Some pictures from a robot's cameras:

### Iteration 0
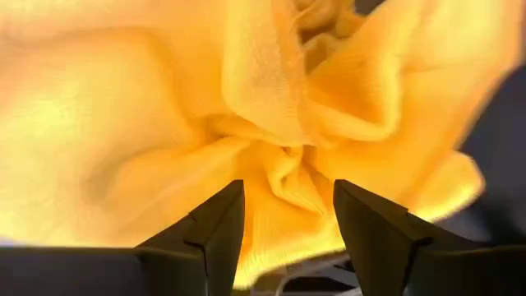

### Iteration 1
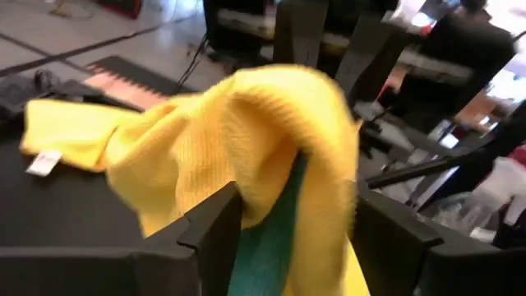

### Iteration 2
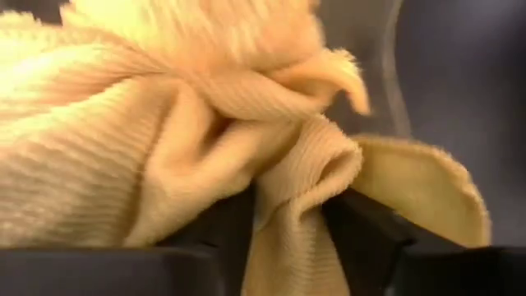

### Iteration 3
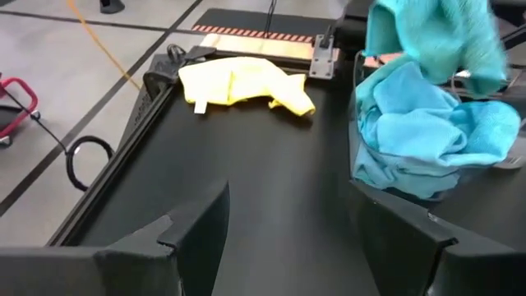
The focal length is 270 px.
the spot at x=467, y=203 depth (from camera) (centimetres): 40
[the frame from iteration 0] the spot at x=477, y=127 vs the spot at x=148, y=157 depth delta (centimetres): 8
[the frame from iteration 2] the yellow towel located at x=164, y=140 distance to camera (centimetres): 8
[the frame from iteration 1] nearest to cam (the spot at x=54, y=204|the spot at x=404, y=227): spot at x=404, y=227
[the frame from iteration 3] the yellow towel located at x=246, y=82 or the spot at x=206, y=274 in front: spot at x=206, y=274
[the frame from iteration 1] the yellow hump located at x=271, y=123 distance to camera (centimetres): 9
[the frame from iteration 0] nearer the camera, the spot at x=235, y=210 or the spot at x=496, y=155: spot at x=235, y=210
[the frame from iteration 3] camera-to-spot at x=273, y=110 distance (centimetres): 54
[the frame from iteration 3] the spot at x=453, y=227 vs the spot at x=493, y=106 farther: spot at x=493, y=106
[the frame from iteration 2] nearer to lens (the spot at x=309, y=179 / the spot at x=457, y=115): spot at x=309, y=179
